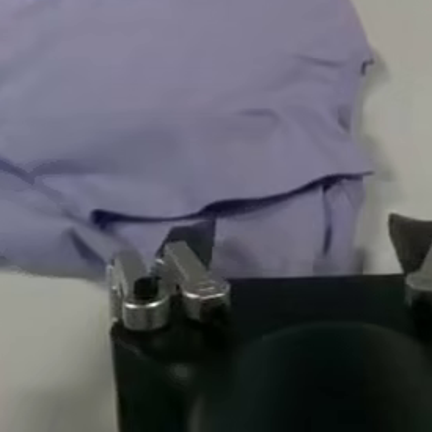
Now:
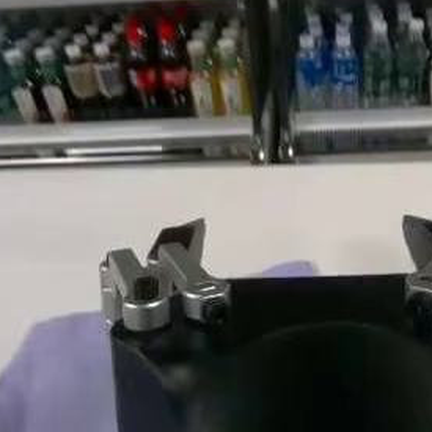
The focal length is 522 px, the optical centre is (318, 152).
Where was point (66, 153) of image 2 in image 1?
hidden
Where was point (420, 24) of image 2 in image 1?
out of view
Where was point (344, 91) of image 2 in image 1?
out of view
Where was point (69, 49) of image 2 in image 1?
out of view
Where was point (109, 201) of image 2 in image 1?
out of view
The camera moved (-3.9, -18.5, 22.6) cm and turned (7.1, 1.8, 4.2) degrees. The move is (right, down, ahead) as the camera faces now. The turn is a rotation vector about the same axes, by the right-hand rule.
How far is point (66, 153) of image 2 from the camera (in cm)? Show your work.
Same point in image 1: hidden, so can't triangulate
Estimated depth: about 122.9 cm
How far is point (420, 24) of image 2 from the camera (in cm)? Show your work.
Same point in image 1: out of view, so can't triangulate
Estimated depth: about 116.7 cm
